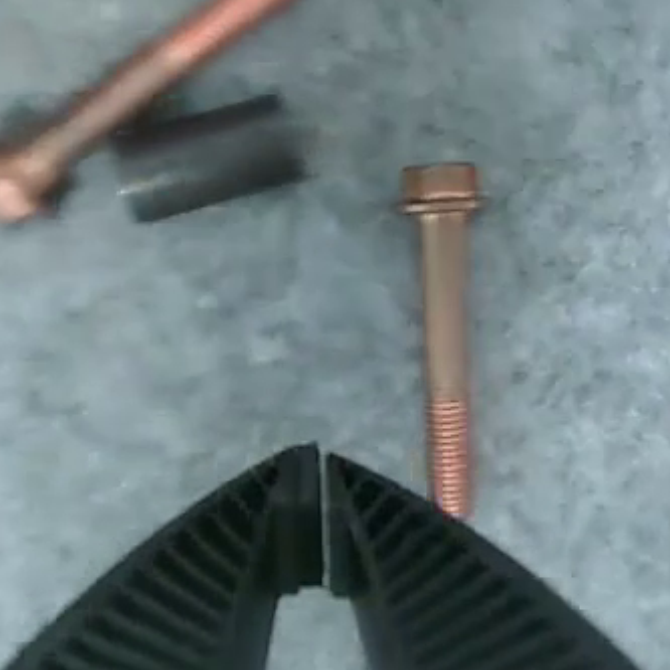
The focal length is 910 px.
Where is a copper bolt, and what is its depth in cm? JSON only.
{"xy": [441, 339], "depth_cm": 18.7}
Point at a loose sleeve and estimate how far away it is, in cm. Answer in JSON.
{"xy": [206, 159], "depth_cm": 17.3}
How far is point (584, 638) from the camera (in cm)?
9.0
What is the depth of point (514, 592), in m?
0.098
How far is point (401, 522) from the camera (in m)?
0.113
